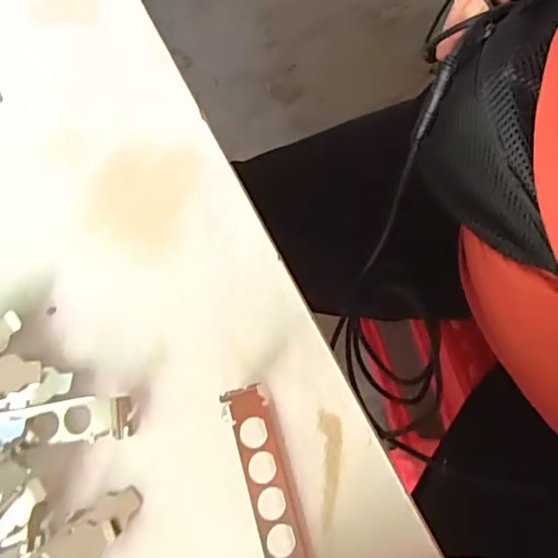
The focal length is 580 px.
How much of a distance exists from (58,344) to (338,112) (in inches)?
34.83

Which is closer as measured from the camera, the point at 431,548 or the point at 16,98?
the point at 431,548

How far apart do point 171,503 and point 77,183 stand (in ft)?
0.558

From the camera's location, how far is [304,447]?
0.280 m

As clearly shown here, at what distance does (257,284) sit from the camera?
295 millimetres

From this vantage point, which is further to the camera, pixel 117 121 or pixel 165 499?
pixel 117 121

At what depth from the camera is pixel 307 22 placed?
1.103 m

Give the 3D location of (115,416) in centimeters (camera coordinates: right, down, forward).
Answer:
(-7.5, 6.3, 28.3)

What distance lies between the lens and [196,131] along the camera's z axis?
1.033 ft

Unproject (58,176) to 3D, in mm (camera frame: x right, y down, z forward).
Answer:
(-120, -57, 320)

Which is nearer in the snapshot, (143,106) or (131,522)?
(131,522)

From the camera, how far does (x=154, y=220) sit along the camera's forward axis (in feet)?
1.016

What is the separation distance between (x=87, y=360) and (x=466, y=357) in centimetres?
34.7

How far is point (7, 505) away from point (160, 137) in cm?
19.0

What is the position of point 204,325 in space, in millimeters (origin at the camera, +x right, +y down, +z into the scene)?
(-36, 22, 295)

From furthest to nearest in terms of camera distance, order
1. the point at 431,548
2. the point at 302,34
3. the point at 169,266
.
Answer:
the point at 302,34 → the point at 169,266 → the point at 431,548

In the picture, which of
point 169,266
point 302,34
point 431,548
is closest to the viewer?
point 431,548

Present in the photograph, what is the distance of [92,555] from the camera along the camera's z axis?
0.904ft

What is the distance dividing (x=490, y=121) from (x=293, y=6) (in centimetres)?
92.9

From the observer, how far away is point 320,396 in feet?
0.929

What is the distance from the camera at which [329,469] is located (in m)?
0.277

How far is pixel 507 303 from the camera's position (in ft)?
1.160

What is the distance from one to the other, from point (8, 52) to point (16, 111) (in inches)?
1.50
